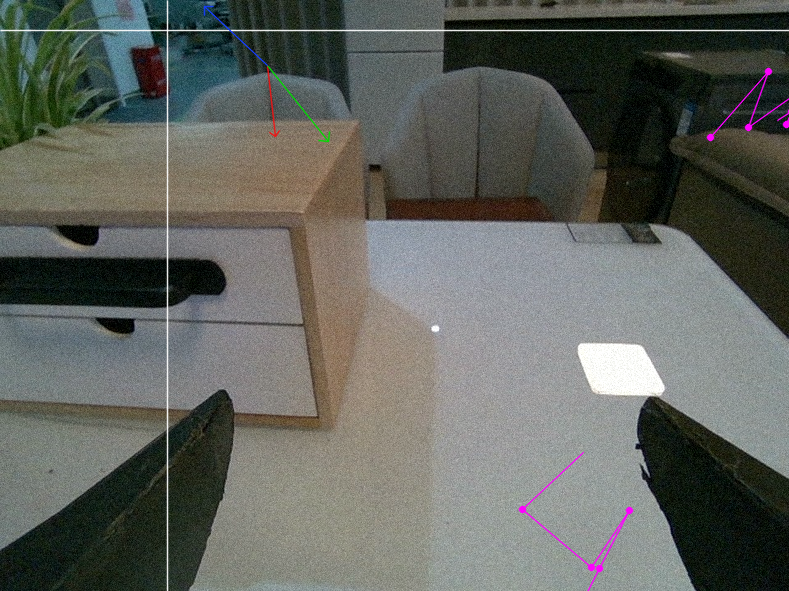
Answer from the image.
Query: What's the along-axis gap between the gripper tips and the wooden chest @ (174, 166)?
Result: 350 mm.
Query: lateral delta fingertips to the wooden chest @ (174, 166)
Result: Left: 201 mm.
